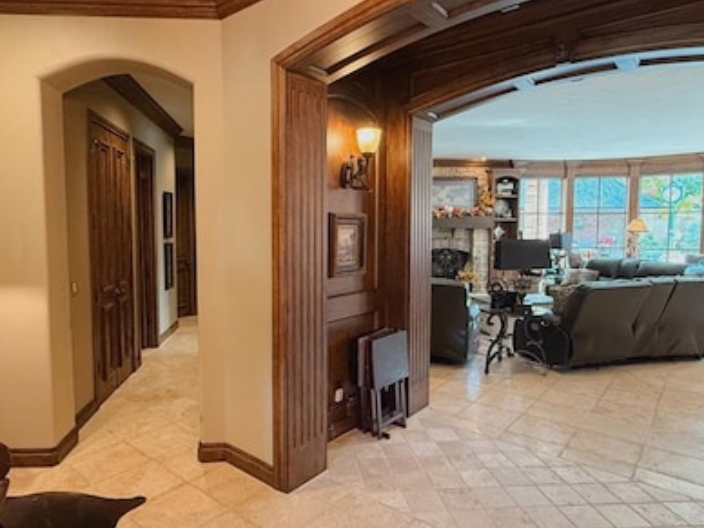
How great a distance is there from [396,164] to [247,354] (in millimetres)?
1998

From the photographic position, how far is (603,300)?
5.15 m

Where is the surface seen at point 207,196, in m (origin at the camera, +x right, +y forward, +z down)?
(-0.96, 2.95, -0.44)

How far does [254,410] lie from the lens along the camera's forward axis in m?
2.94

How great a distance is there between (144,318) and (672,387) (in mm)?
5780

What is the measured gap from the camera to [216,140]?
2.91 metres

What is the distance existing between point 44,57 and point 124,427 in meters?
2.73

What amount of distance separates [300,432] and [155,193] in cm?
416

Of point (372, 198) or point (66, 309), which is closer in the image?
point (66, 309)

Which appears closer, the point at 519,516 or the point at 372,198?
the point at 519,516

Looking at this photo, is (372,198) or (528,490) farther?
(372,198)

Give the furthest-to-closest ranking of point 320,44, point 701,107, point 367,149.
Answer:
1. point 701,107
2. point 367,149
3. point 320,44

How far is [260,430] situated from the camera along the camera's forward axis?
2.92 meters

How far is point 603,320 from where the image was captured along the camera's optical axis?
532 centimetres

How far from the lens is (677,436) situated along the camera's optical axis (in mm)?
3906

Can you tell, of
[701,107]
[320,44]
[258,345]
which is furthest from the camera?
[701,107]

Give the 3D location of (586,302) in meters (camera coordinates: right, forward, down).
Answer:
(2.40, 5.12, 0.38)

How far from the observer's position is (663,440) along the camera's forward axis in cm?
383

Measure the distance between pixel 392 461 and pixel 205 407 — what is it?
4.35 feet

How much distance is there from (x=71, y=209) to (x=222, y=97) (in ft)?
4.93

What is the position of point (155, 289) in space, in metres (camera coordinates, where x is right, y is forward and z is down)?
(-2.53, 5.69, 0.32)

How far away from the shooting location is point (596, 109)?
604cm

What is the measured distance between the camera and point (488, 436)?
12.2 ft
